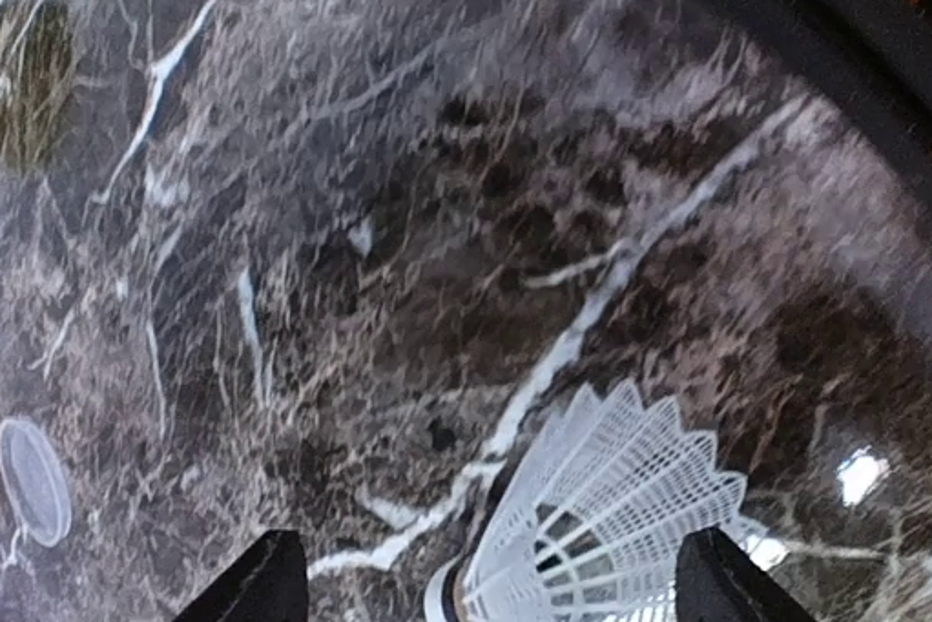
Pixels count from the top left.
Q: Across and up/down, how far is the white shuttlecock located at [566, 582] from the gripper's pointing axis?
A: 0.019 metres right and 0.052 metres down.
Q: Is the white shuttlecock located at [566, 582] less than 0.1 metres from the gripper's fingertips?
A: Yes.
